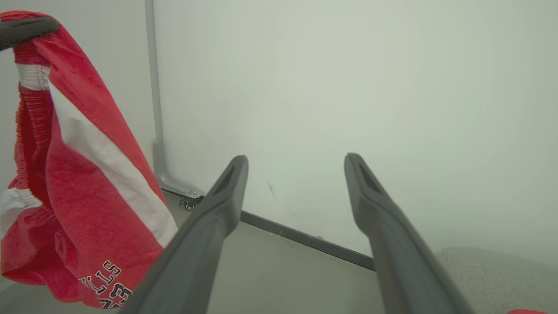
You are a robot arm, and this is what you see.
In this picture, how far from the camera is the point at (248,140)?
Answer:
82.4 centimetres
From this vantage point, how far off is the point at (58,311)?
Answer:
57.1 centimetres
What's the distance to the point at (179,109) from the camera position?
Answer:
90.1 centimetres
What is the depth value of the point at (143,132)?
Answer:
90.6 centimetres
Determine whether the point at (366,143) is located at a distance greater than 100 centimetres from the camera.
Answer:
no
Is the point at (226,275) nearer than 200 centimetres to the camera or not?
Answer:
yes
